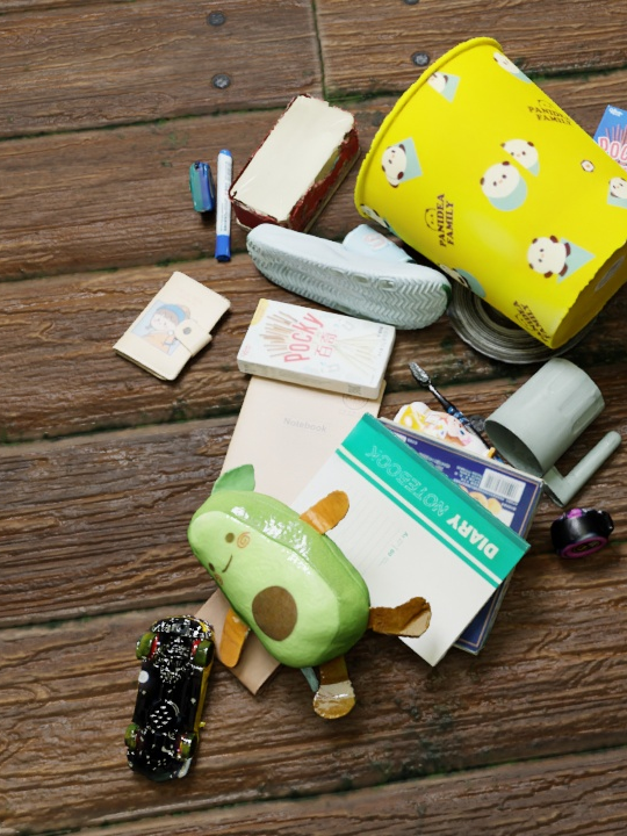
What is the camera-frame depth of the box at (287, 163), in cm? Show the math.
Edges: (334, 106), (250, 228)
Physical size across the view: about 17.2 cm
Size in the image = sqrt((334 - 250)^2 + (228 - 106)^2) = 148 px
Focal length: about 1070 px
Distance from the camera = focal length * physical size / size in the image = 1070 * 17.2 / 148 = 124.4 cm
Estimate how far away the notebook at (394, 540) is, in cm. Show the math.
Edges: (317, 471), (482, 607)
Physical size across the view: about 20.7 cm
Size in the image = sqrt((482 - 317)^2 + (607 - 471)^2) = 214 px
Distance from the camera = focal length * physical size / size in the image = 1070 * 20.7 / 214 = 103.5 cm
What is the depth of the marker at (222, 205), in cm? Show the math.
Edges: (223, 149), (223, 262)
Physical size across the view: about 13.2 cm
Size in the image = 262 - 149 = 113 px
Distance from the camera = focal length * physical size / size in the image = 1070 * 13.2 / 113 = 125.0 cm
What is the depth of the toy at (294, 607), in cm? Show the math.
Edges: (241, 464), (421, 636)
Physical size across the view: about 23.3 cm
Size in the image = sqrt((421 - 241)^2 + (636 - 464)^2) = 249 px
Distance from the camera = focal length * physical size / size in the image = 1070 * 23.3 / 249 = 100.1 cm
